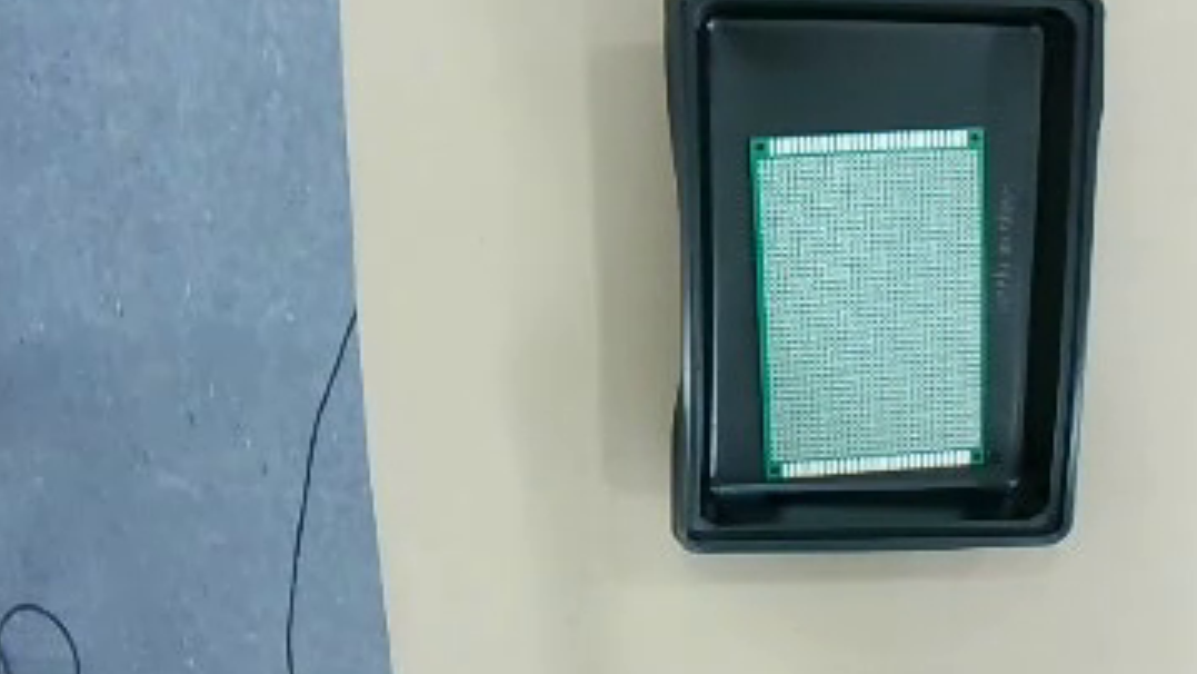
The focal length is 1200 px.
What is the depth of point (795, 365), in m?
0.412
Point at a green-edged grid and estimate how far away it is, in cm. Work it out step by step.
Position in the image: (871, 215)
Edges: (867, 135), (882, 471)
Size in pixels = sqrt((882 - 867)^2 + (471 - 135)^2) = 336 px
Physical size ≈ 11.8 cm
Depth = focal length * physical size / size in pixels = 1200 * 11.8 / 336 = 42.1 cm
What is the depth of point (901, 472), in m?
0.422
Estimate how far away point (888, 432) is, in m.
0.418
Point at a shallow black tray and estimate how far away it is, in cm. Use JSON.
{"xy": [775, 48], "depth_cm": 38.1}
